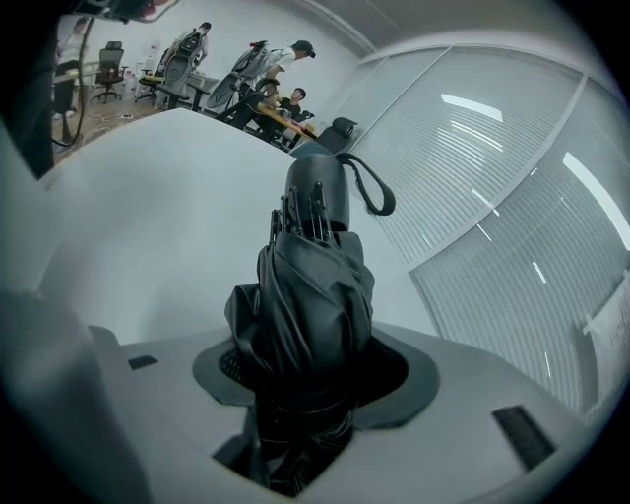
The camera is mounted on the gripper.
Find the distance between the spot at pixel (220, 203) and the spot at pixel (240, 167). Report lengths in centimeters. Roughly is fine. Approximately 16 cm.
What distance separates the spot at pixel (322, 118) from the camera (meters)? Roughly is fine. Approximately 1.84 m.
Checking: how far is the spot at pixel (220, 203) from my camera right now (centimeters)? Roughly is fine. Approximately 23 cm.
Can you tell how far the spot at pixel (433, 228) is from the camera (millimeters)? Approximately 499 mm.
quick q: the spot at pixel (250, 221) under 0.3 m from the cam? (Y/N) Y.
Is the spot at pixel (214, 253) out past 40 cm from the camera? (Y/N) N.
